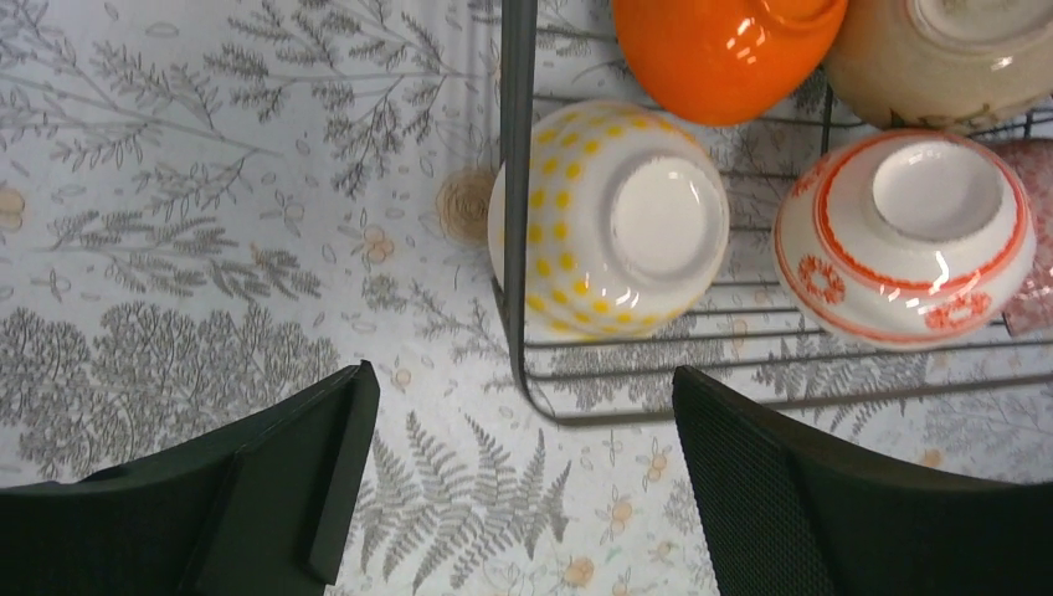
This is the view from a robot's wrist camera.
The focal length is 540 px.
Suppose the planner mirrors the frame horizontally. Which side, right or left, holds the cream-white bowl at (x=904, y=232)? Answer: left
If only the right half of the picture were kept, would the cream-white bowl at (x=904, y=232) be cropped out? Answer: no
